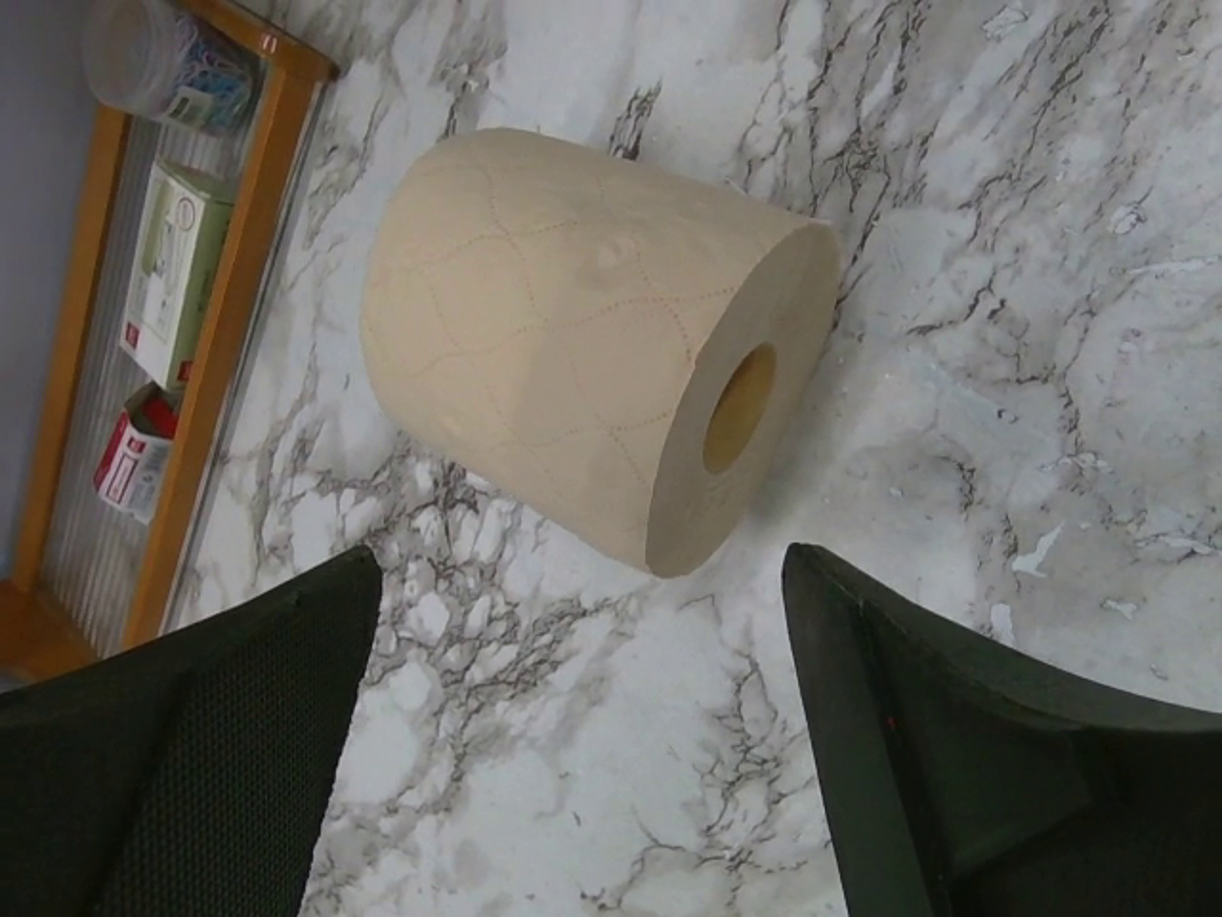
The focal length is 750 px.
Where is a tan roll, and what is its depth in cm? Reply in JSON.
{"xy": [554, 365], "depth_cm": 18.3}
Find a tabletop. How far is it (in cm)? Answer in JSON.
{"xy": [991, 287], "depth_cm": 22.4}
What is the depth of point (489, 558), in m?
0.346
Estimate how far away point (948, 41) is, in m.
0.225
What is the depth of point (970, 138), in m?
0.224
